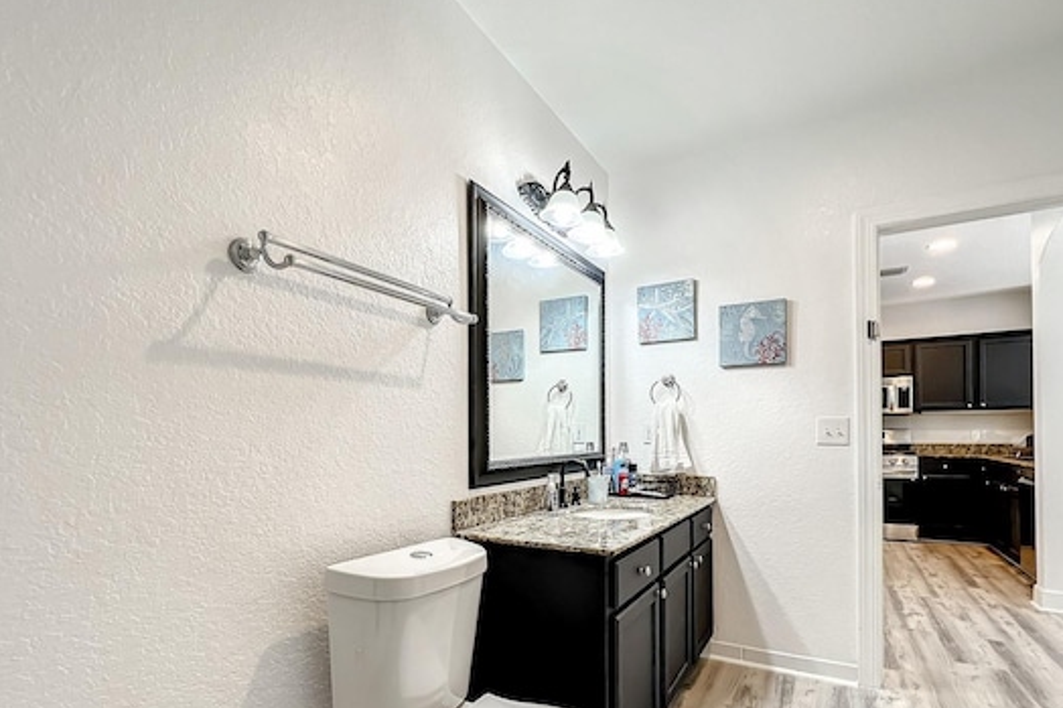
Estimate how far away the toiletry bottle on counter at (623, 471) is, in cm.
251.5
